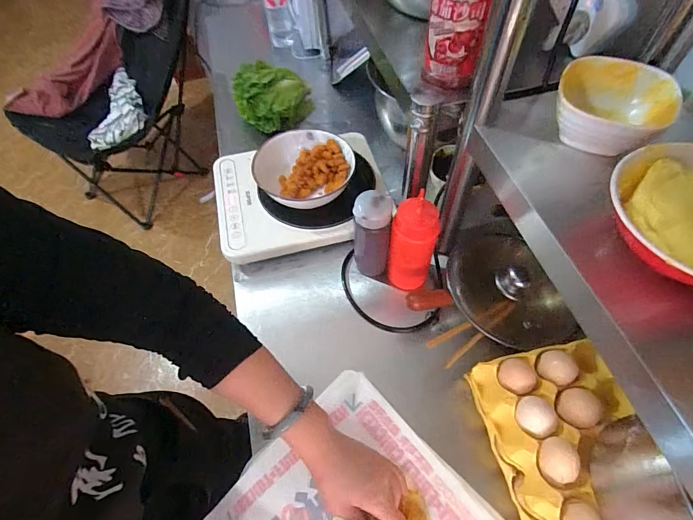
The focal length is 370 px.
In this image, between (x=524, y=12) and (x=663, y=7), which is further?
(x=663, y=7)

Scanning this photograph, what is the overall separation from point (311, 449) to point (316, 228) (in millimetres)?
354

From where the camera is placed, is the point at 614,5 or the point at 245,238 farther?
the point at 245,238

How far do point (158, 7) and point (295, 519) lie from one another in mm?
1689

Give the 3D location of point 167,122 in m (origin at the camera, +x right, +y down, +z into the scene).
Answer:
(-0.789, -0.606, 1.629)

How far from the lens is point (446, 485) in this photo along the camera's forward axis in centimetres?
44.9

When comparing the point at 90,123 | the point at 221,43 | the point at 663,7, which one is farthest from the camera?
the point at 90,123

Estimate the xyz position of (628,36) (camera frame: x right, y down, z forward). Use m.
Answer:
(0.334, -0.265, 0.438)

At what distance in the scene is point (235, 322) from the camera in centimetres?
39.7

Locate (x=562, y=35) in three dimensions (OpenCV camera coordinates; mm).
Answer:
(267, -277, 457)

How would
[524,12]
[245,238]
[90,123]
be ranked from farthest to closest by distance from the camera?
1. [90,123]
2. [245,238]
3. [524,12]

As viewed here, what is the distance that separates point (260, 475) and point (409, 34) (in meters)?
0.69

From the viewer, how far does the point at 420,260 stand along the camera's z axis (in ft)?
1.72

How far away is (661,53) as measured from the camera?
41.8 centimetres

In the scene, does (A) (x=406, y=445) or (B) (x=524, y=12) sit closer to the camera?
(B) (x=524, y=12)

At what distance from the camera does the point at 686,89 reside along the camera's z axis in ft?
1.39

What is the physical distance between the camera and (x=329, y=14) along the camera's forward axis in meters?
0.93

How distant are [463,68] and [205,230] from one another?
1.45 m

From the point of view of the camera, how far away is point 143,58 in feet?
4.91

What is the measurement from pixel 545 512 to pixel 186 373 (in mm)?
399

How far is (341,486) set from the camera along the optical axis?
374 mm

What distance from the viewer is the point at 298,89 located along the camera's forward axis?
86.5 cm

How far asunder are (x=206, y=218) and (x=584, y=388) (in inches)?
62.05
